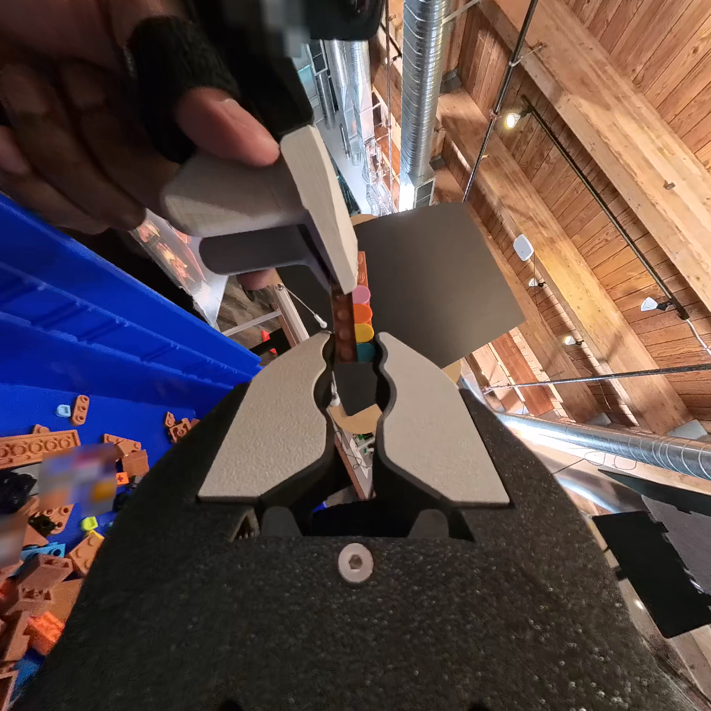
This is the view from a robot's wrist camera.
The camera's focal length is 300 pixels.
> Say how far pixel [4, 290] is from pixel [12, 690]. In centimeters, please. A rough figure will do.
17 centimeters
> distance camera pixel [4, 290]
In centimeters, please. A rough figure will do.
13 centimeters
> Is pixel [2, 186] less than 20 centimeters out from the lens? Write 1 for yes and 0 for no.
1
